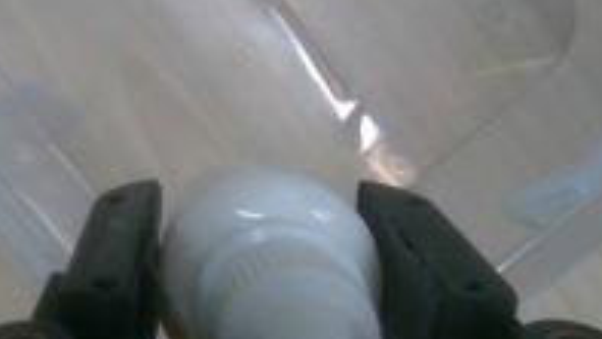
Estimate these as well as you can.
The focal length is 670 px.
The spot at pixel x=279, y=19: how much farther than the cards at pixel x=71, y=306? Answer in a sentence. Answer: I can't spot any cards.
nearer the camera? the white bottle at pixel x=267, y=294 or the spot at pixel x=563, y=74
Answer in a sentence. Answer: Comparing the white bottle at pixel x=267, y=294 with the spot at pixel x=563, y=74, the nearer to the camera is the white bottle at pixel x=267, y=294.
